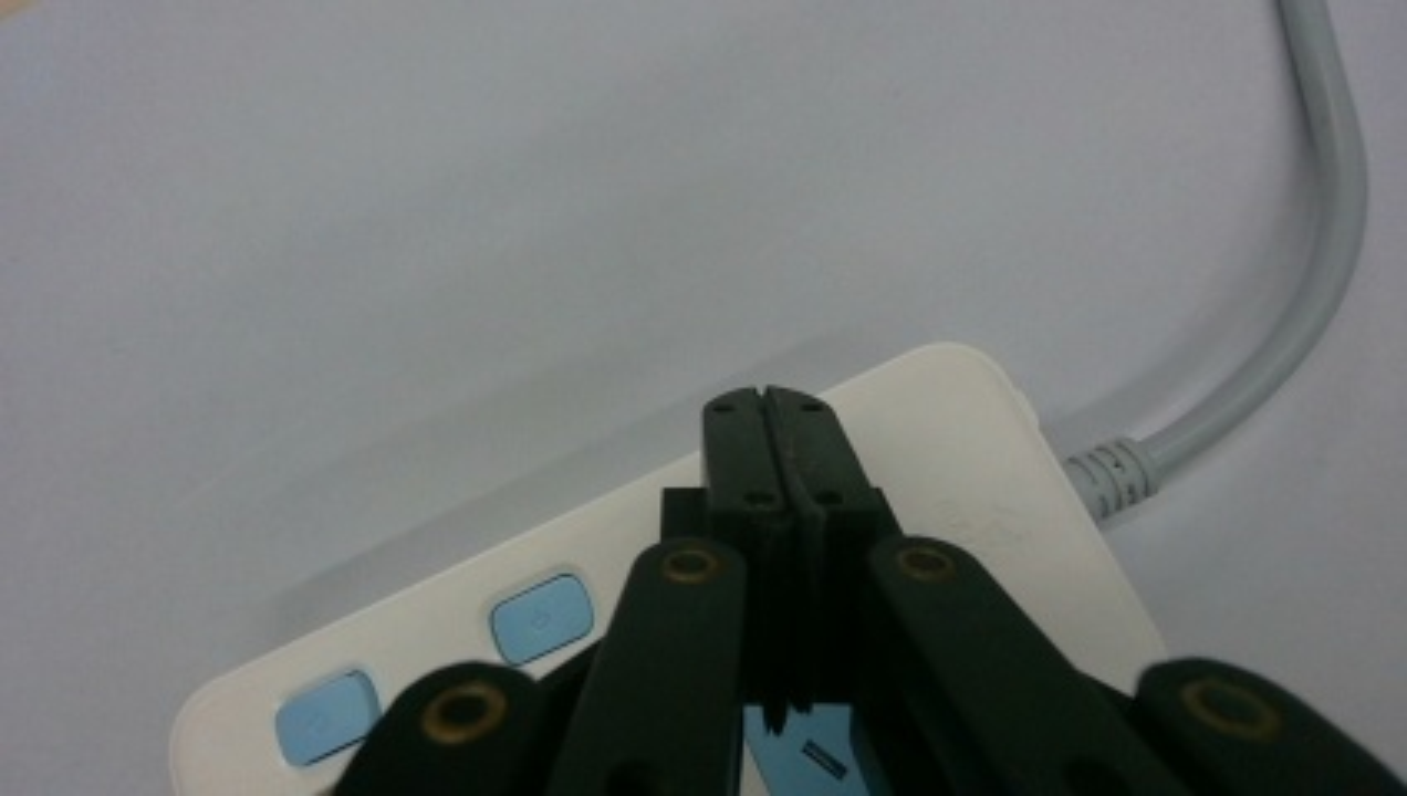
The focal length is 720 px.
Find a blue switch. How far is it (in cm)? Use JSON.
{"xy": [539, 621], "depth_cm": 12.6}
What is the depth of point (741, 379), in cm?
16.2
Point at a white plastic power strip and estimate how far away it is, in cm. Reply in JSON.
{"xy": [934, 412], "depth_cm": 12.6}
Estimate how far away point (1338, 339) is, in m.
0.149
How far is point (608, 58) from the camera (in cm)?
18.6
